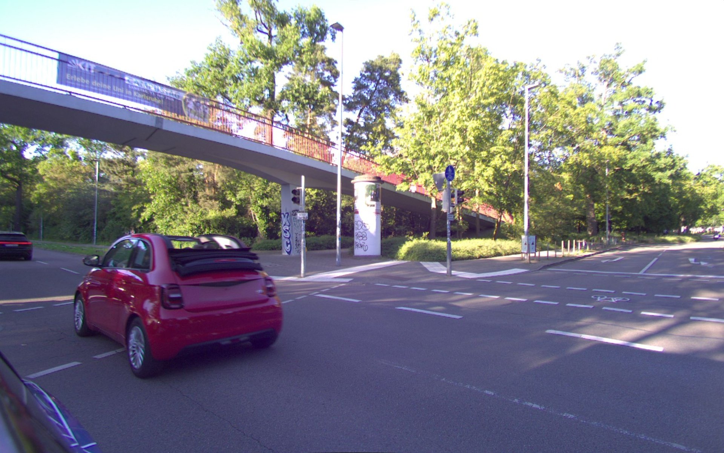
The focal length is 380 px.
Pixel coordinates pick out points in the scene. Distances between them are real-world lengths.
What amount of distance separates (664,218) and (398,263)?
8043 cm

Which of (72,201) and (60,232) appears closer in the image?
(72,201)

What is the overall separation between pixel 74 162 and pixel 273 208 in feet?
134

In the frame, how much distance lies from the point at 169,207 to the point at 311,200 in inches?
434

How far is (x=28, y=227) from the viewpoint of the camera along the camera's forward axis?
69387 millimetres

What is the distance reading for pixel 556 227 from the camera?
32.7 meters

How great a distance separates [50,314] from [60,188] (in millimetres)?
53190

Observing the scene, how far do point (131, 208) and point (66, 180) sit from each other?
22965 mm

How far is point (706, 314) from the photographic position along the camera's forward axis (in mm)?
7188

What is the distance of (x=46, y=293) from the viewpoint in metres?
9.32

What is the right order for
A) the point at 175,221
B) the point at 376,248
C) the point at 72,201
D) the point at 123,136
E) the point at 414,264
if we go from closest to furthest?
the point at 123,136
the point at 414,264
the point at 376,248
the point at 175,221
the point at 72,201

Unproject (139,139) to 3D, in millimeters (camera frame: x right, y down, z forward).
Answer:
(-8428, -3243, 14597)

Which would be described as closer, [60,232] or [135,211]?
[135,211]

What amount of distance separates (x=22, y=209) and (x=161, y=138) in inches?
3143

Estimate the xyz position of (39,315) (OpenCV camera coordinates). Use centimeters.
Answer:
(-574, 158, 680)

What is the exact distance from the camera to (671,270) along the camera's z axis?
47.4 feet

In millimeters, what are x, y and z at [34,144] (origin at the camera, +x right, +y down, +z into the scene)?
(-47965, -11615, 56023)

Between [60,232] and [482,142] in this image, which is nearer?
[482,142]

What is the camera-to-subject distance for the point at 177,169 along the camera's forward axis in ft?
91.9

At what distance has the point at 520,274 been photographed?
14344 millimetres

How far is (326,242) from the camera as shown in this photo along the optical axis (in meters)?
26.4

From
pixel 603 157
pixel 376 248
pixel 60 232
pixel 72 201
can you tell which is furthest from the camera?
pixel 60 232

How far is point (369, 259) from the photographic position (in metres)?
18.4
